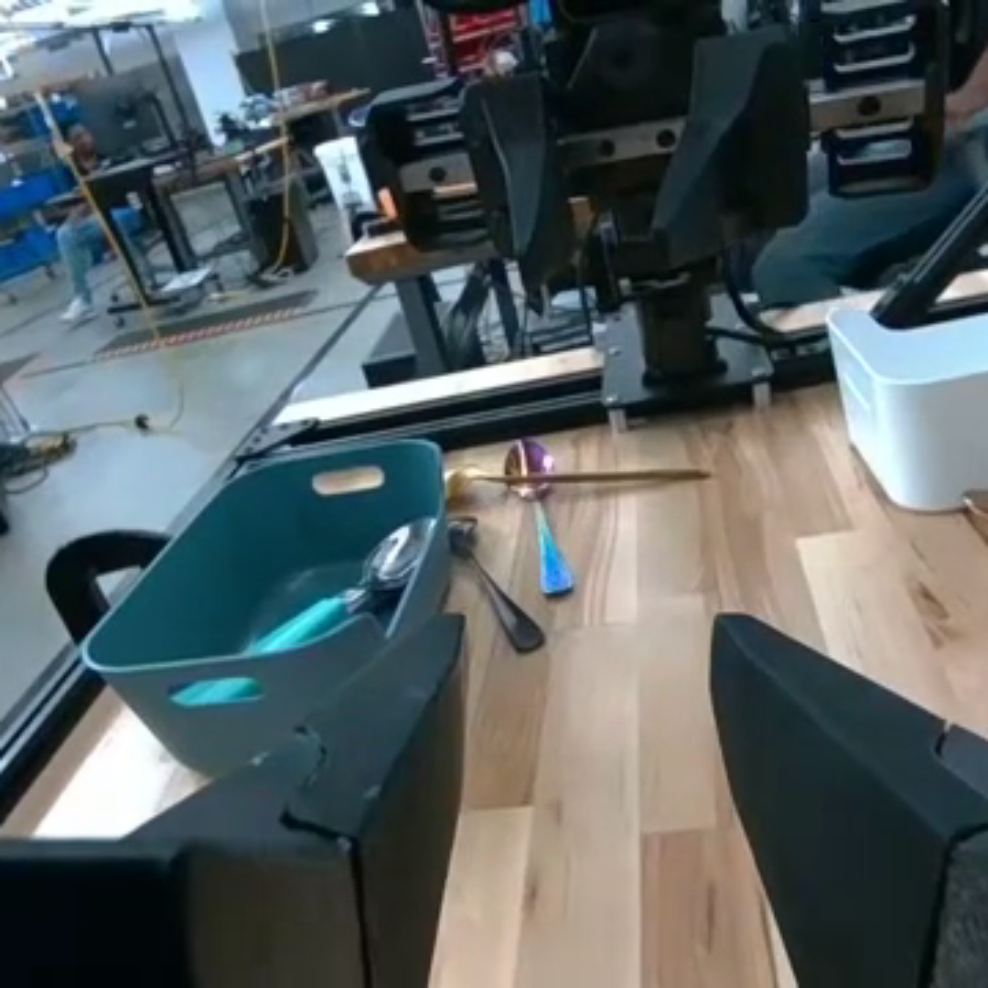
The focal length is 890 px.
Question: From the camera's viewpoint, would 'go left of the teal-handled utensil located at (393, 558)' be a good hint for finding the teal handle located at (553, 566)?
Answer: No

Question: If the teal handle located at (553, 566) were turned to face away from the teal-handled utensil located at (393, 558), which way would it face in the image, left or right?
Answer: Right

